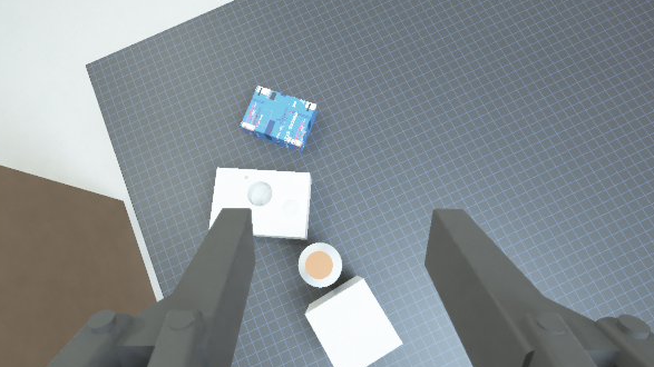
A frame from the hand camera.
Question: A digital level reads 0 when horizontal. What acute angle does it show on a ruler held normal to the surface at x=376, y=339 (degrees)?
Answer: 90

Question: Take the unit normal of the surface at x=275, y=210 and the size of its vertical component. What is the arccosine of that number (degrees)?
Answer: 0

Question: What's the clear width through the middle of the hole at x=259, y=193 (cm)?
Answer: 3.5

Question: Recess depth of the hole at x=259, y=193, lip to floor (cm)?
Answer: 2.7

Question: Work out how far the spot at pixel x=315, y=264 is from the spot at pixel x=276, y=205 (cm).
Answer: 12.7

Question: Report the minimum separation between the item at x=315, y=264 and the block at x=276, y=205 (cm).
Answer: 1.4

